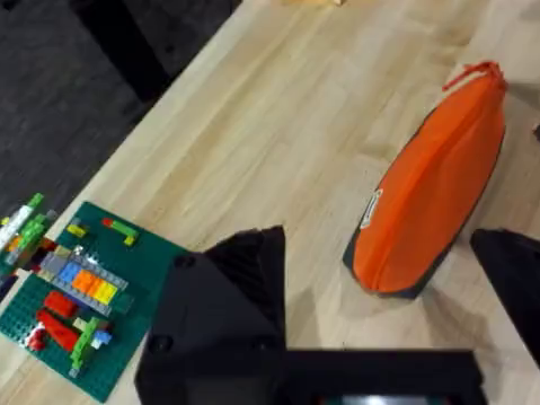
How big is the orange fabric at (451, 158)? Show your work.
Actual span ≈ 22.3 cm
Endpoints: (366, 286), (503, 80)
Apparent span = √((503 − 366)² + (286 − 80)²) = 247 px
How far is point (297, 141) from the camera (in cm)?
47.2
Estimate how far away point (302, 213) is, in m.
0.431
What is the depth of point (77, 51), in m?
1.995
